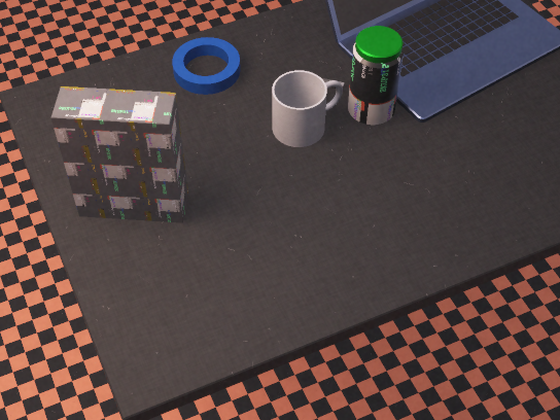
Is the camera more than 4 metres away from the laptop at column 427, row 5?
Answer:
No
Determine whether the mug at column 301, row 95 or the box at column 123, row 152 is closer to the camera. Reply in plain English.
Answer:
The box is closest.
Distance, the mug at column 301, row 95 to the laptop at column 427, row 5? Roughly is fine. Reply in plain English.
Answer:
0.3 metres
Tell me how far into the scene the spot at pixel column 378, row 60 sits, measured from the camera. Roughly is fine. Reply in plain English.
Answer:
Estimated at 1.4 metres.
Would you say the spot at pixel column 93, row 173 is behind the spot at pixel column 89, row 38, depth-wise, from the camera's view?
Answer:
No
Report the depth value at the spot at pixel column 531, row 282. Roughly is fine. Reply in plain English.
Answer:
Around 2.0 metres.
